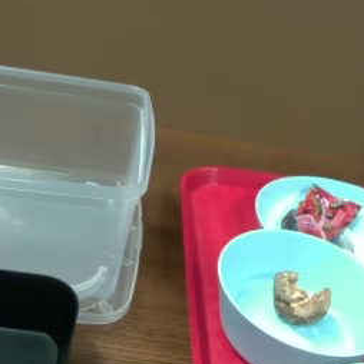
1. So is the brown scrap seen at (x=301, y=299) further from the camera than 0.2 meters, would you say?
Yes
